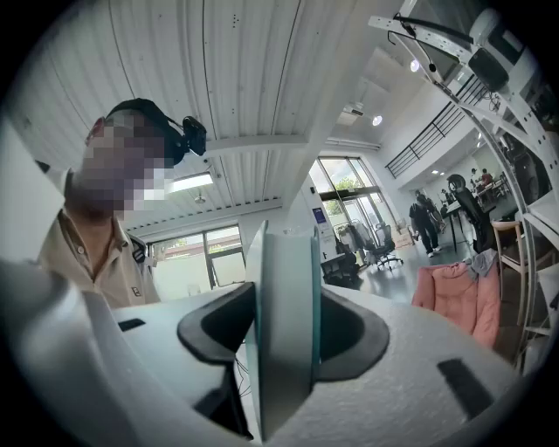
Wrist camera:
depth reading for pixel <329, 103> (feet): 3.8
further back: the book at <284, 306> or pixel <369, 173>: pixel <369, 173>
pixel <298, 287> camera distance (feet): 0.3
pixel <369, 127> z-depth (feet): 14.2
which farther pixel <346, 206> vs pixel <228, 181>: pixel <346, 206>
